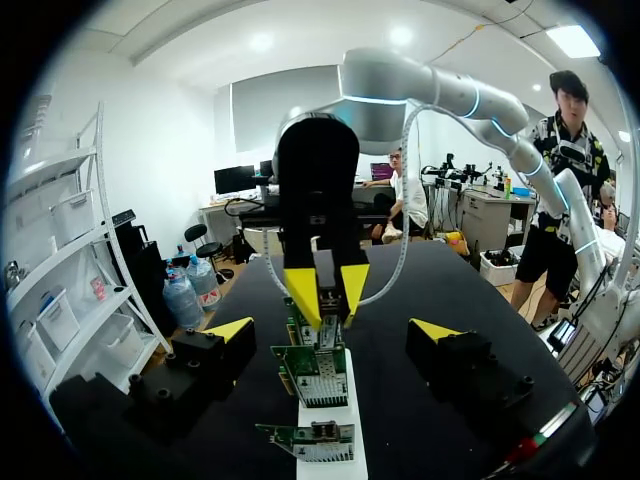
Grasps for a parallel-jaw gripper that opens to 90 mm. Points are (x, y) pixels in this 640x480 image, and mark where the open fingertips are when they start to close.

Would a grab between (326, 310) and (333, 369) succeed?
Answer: No

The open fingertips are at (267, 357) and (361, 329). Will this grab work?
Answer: Yes

